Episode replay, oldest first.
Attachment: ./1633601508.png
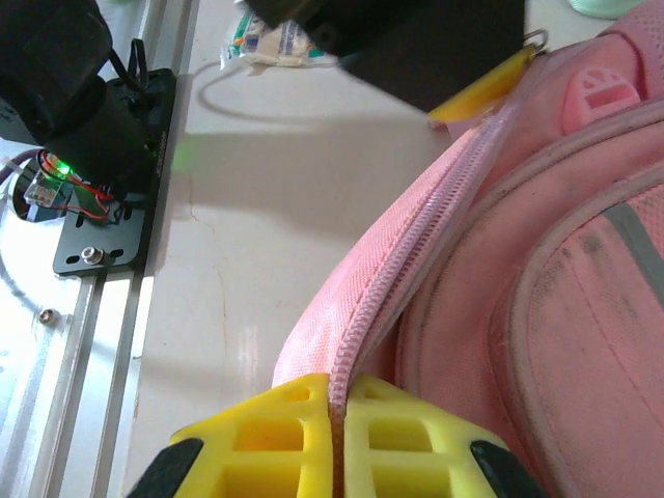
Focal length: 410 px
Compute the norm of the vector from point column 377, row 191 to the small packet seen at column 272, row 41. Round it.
18 centimeters
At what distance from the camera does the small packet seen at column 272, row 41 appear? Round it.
36 centimeters
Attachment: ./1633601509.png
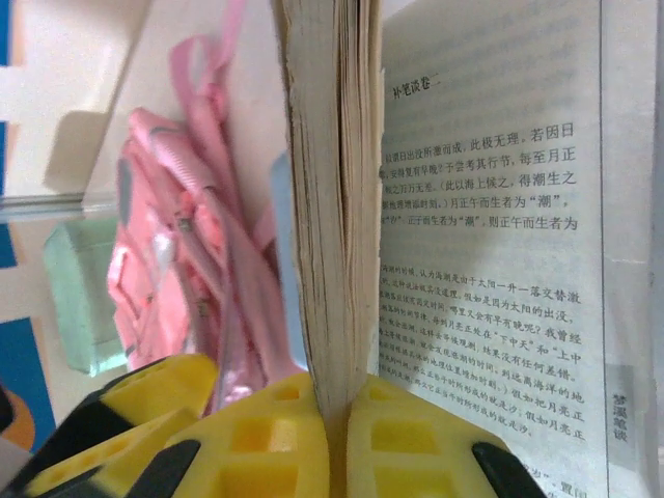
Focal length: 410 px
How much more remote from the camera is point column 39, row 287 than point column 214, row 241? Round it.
46 centimeters
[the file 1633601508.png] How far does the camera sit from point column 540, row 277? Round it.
15 centimeters
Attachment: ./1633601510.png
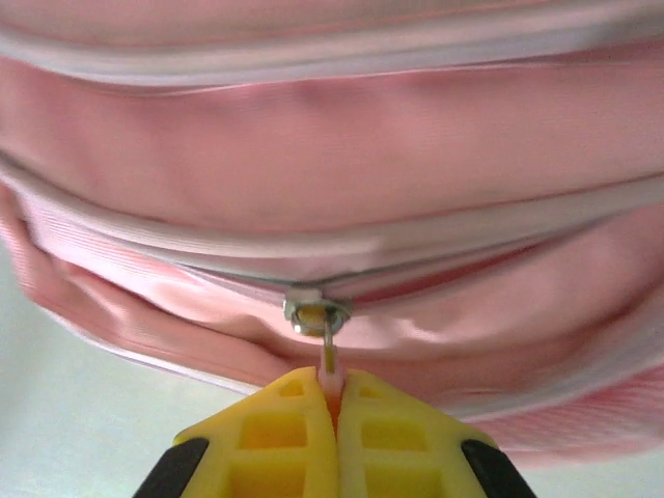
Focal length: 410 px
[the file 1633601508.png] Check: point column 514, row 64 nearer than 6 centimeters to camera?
no
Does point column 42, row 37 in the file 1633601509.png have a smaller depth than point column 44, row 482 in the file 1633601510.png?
no
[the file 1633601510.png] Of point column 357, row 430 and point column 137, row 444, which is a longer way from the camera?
point column 137, row 444
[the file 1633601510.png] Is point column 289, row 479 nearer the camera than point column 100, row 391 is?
yes
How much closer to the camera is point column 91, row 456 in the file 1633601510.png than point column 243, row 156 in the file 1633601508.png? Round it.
11 centimeters
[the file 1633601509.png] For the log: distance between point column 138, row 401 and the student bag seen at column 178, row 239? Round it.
20 centimeters
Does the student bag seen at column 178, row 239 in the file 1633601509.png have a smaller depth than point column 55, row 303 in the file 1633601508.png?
no
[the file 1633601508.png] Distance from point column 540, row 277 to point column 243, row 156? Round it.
24 centimeters
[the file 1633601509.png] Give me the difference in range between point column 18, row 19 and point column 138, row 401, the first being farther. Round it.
28 centimeters
